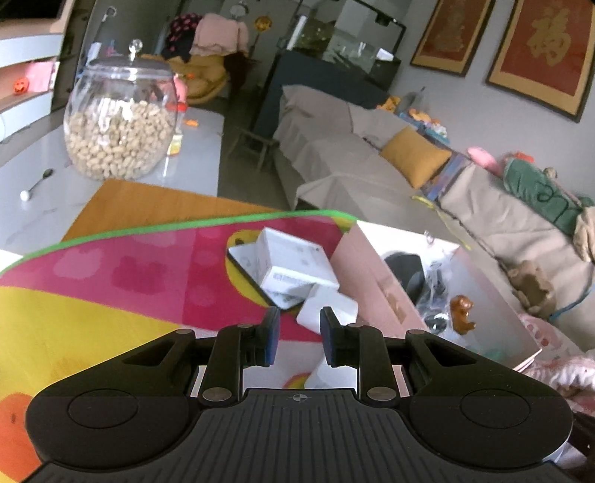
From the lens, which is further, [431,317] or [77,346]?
[431,317]

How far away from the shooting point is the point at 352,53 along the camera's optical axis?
205.7 cm

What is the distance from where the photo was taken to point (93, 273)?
0.179 m

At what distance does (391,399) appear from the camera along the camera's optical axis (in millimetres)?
57

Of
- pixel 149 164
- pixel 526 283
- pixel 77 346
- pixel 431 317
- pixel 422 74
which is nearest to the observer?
pixel 77 346

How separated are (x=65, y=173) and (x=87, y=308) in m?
0.520

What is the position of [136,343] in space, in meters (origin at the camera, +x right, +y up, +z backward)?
(-0.107, -0.068, -0.155)

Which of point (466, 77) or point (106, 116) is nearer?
point (106, 116)

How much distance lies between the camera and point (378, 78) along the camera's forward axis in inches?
86.08

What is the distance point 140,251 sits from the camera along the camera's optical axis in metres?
0.223

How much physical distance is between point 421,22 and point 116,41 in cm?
348.8

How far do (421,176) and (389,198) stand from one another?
47.3 centimetres

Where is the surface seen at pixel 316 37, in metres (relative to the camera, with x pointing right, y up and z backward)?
(0.160, 1.720, -1.894)

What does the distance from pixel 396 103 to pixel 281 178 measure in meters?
1.224

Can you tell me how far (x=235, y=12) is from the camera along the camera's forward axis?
3.920 metres

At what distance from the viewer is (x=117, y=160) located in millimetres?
453

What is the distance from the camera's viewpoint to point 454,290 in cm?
34.8

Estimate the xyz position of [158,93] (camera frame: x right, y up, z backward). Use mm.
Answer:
(-297, 317, -485)

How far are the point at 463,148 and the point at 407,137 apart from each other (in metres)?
0.382

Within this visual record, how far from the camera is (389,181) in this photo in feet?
3.742

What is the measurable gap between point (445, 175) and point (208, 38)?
2.067 metres

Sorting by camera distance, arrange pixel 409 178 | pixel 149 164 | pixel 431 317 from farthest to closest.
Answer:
pixel 409 178 → pixel 149 164 → pixel 431 317

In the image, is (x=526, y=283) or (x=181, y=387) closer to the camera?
(x=181, y=387)
